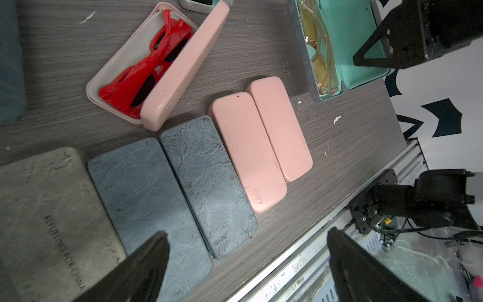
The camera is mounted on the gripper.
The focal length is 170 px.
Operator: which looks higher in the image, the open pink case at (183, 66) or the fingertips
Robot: The open pink case at (183, 66) is higher in the image.
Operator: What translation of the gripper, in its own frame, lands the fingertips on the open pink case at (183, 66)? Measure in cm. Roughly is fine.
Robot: In the end effector's own frame, reaching the open pink case at (183, 66) takes a move of 6 centimeters to the left, 8 centimeters up and 12 centimeters forward.
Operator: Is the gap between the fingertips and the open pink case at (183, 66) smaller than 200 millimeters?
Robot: yes
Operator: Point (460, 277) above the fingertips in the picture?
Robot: No.
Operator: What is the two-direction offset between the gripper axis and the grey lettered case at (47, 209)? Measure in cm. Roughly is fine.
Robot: Move 17 centimeters to the left and 2 centimeters down.
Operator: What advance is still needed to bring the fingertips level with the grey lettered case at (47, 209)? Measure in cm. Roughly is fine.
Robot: Approximately 4 centimeters.
